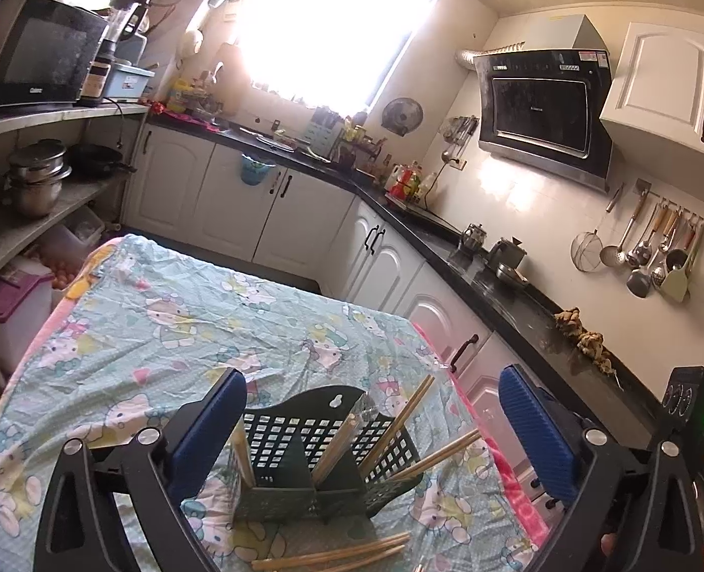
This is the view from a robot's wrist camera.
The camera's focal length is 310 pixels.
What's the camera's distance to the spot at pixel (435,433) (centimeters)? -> approximately 47.9 cm
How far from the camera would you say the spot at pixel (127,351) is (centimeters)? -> approximately 34.3 cm
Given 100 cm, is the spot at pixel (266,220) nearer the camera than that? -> no
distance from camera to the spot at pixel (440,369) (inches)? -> approximately 26.2 in
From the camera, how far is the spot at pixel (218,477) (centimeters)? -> approximately 27.1 cm
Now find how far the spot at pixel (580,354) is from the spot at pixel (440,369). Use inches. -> approximately 19.4 in
